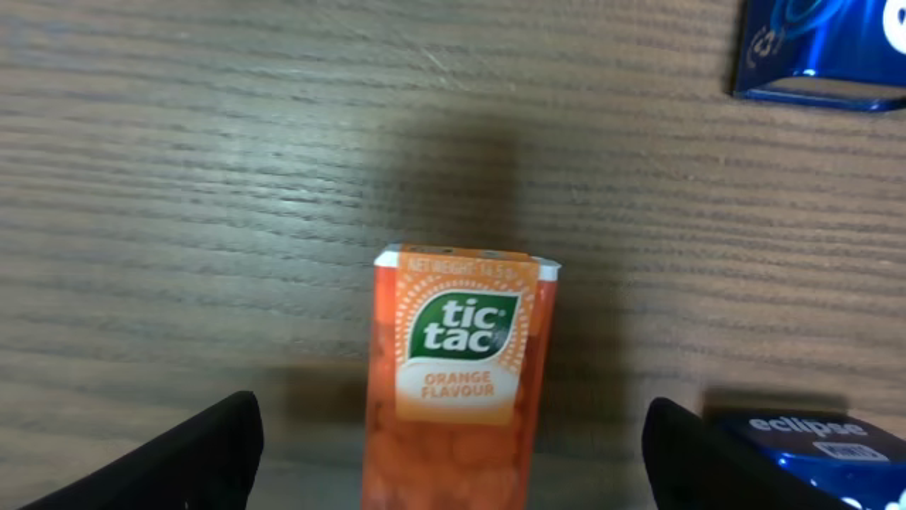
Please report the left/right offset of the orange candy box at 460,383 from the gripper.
0.3 cm right.
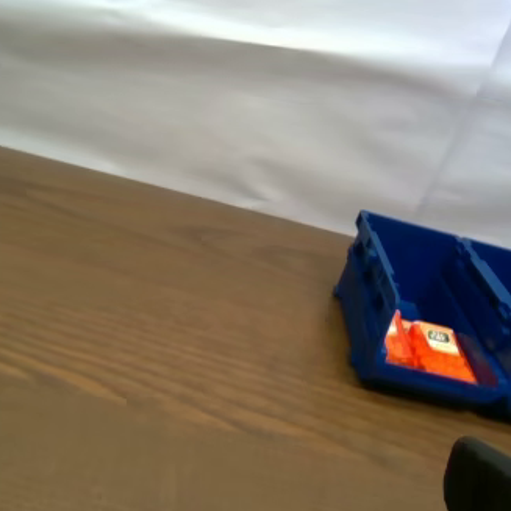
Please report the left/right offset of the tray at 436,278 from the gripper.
20.6 cm right.
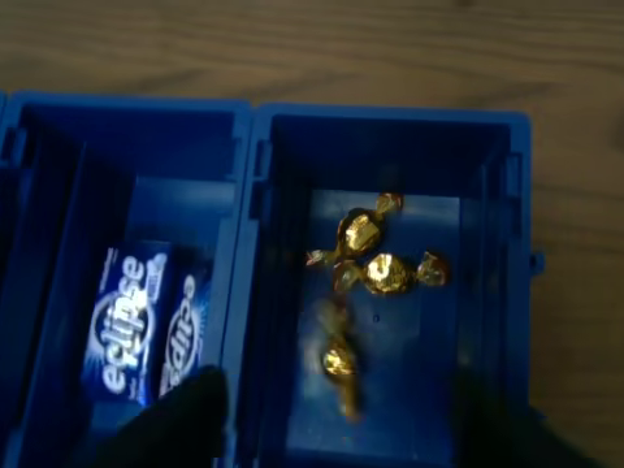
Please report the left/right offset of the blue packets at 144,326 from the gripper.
9.6 cm left.
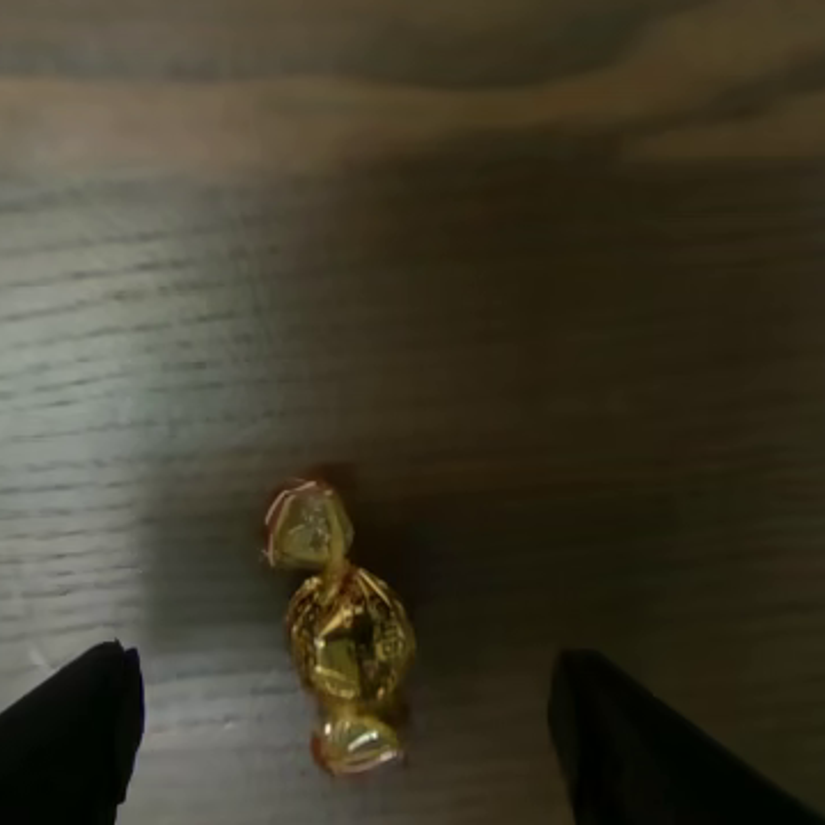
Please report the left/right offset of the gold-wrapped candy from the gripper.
0.3 cm left.
